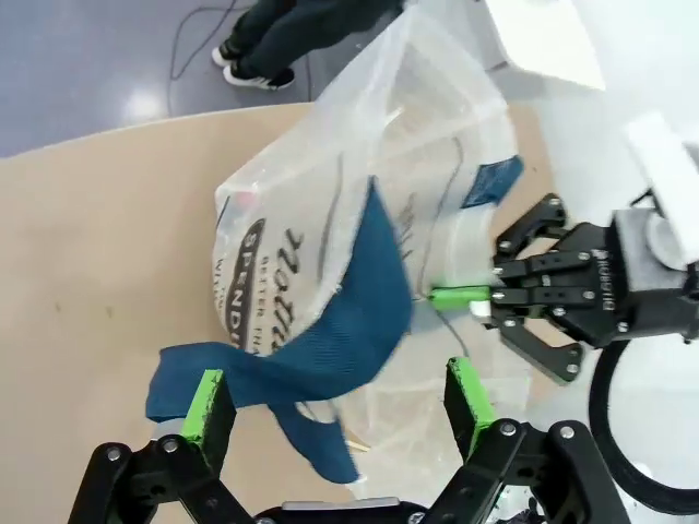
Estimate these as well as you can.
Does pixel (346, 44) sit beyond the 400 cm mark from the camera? no
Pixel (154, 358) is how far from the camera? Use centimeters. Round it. 38 cm.
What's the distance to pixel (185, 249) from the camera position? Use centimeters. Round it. Maybe 40 cm.
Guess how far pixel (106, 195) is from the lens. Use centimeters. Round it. Pixel (106, 195) sits about 36 cm away.
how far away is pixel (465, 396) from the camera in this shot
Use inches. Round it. Maybe 4 in.
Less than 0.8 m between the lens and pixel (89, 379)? yes
